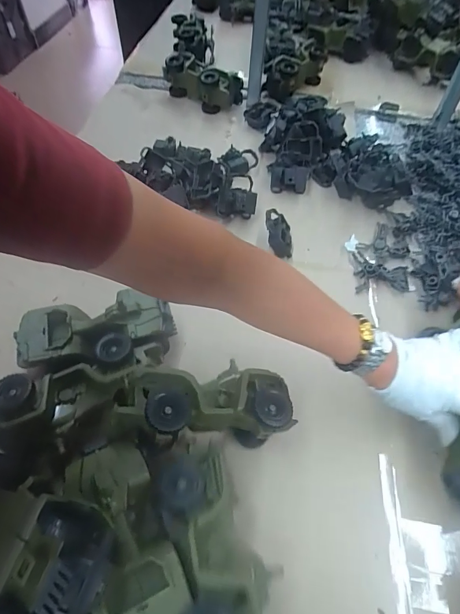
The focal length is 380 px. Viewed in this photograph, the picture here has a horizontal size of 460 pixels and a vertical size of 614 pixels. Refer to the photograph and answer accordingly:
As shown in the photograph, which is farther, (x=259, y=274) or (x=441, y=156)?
(x=441, y=156)

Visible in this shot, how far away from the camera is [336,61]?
40.27 inches

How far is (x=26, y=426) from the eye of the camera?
0.396 m

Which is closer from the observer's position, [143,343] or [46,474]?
[46,474]

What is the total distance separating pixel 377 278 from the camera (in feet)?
1.999

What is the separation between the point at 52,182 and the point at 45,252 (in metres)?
0.046

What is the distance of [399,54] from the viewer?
3.388ft

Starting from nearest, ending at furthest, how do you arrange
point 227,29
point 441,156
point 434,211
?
point 434,211 < point 441,156 < point 227,29

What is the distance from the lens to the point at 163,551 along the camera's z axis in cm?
33.8

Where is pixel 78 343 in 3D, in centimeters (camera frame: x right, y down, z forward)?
(-18.4, 4.4, 46.1)

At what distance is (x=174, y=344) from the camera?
0.540 m

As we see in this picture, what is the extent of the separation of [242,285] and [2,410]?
0.290 metres

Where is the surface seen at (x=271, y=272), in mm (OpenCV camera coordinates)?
(35, -29, 317)

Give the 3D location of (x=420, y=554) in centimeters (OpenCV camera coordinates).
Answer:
(20.0, 25.8, 39.7)

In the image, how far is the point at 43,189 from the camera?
0.211 meters

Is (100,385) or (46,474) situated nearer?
(46,474)

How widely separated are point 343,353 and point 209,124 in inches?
27.07

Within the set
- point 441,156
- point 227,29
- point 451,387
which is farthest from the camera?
point 227,29

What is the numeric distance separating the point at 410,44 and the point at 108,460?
1240 millimetres

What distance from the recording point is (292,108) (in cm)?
77.0

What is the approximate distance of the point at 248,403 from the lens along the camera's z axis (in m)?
0.431

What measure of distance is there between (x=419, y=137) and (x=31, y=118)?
87.7 centimetres

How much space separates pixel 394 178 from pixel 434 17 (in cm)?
63.3
